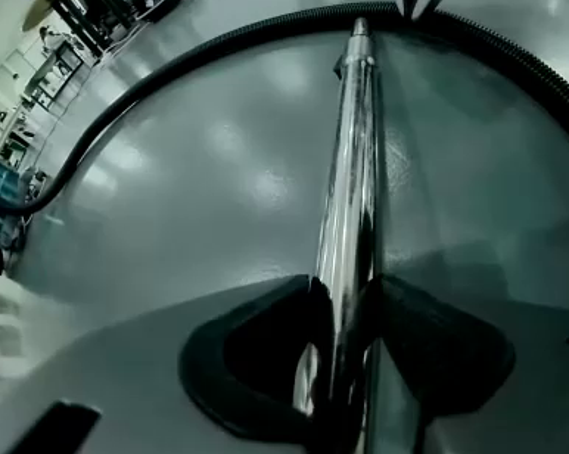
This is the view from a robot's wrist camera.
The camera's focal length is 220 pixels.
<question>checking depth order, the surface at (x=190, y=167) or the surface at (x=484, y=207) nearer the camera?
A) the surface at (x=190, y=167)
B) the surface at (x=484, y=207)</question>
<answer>B) the surface at (x=484, y=207)</answer>
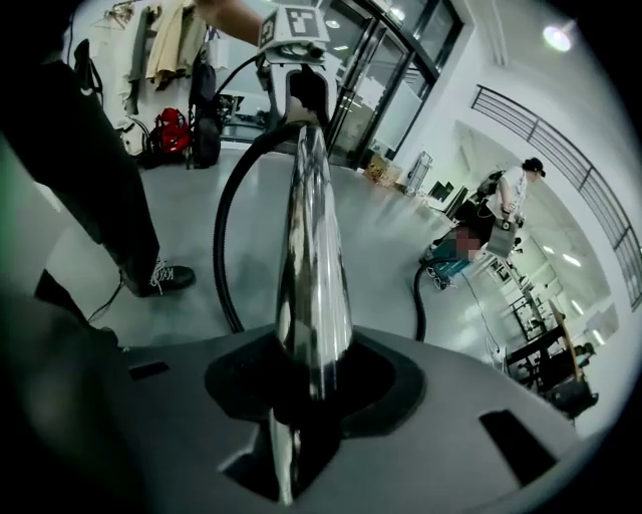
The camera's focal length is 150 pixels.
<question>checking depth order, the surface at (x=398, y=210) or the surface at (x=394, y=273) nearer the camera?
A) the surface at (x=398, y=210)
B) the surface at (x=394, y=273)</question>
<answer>B) the surface at (x=394, y=273)</answer>
